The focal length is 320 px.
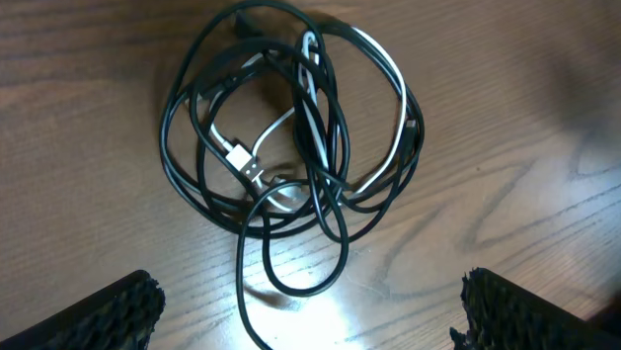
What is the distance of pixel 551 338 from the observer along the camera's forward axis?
0.062 meters

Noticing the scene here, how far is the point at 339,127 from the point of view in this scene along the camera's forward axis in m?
0.193

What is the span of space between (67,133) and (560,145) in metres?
0.418

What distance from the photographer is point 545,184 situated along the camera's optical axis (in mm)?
311

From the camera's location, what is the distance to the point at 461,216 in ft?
0.941

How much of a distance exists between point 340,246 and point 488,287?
0.586 ft

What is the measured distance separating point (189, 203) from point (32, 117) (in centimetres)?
10.7

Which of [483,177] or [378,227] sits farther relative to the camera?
[483,177]

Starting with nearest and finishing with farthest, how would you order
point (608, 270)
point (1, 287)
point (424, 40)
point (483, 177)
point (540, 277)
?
1. point (1, 287)
2. point (424, 40)
3. point (483, 177)
4. point (540, 277)
5. point (608, 270)

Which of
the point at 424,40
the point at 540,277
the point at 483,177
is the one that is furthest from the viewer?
the point at 540,277

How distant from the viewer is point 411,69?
0.266 metres

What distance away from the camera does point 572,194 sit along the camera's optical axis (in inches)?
12.67

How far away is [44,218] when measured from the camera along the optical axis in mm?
202

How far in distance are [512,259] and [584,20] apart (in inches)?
9.74

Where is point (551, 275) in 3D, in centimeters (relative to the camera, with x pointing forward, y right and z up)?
(32.0, 24.3, -10.1)

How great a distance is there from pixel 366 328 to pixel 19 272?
0.250m

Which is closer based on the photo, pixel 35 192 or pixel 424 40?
pixel 35 192

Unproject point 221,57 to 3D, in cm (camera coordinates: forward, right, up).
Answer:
(20.2, -5.6, 7.4)

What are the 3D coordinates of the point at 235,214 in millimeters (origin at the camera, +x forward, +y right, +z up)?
(233, -55, -28)

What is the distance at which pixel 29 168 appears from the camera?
7.81 inches

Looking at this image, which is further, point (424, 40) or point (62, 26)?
point (424, 40)

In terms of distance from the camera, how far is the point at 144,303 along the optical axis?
88 millimetres

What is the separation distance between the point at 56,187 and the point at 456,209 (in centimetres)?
30.5
